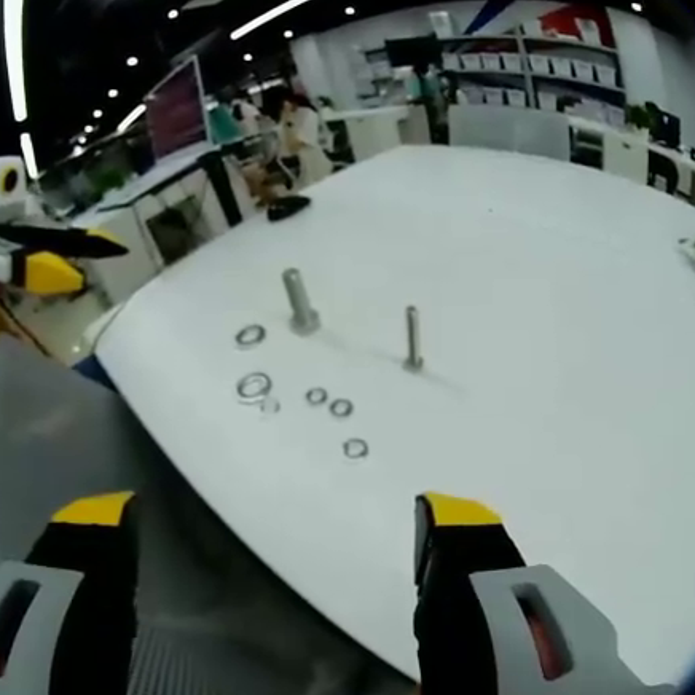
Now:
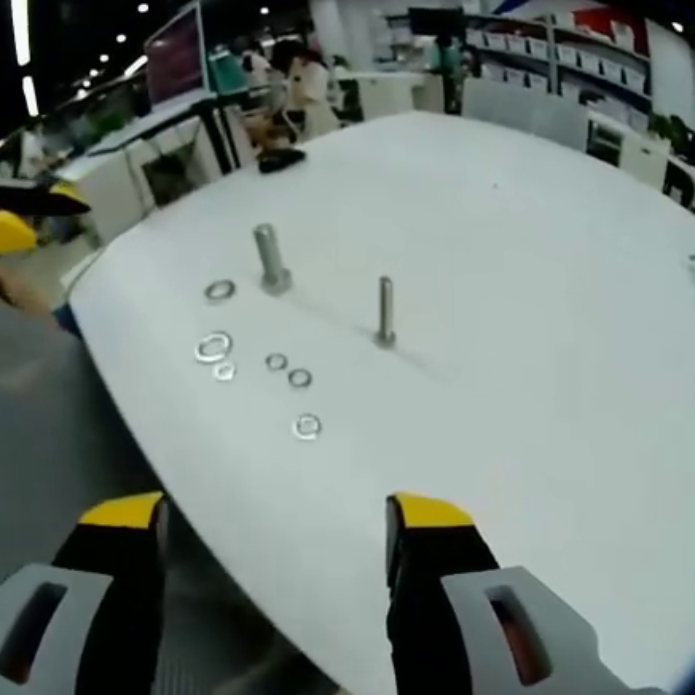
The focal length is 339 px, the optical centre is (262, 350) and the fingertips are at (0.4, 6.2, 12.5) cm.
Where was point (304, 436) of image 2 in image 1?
[352, 459]
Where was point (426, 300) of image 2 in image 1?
[446, 325]
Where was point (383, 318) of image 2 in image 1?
[411, 345]
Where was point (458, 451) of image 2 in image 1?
[491, 456]
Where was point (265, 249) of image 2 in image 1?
[293, 292]
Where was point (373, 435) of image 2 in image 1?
[415, 451]
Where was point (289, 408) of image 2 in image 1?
[334, 436]
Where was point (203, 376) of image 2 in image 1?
[246, 415]
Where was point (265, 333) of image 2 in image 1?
[301, 371]
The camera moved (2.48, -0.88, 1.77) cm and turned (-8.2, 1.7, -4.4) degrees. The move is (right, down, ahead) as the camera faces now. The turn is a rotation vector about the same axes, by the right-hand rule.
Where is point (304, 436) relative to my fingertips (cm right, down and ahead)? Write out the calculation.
Match in image 1: (352, 459)
Lens distortion: too large to triangulate
Estimated depth ~ 22.2 cm
Right of the camera ~ 2.8 cm
Down from the camera ~ 5.8 cm
Offset = (right, down, depth) - fingertips = (2.8, 5.8, 22.2) - (0.4, 6.2, 12.5) = (2.4, -0.4, 9.7) cm
Would closing now pinch that exact spot? no
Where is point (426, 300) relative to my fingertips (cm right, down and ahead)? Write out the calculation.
Match in image 1: (446, 325)
Lens distortion: too large to triangulate
Estimated depth ~ 27.5 cm
Right of the camera ~ 14.6 cm
Down from the camera ~ -4.4 cm
Offset = (right, down, depth) - fingertips = (14.6, -4.4, 27.5) - (0.4, 6.2, 12.5) = (14.2, -10.6, 15.0) cm
Would closing now pinch that exact spot? no
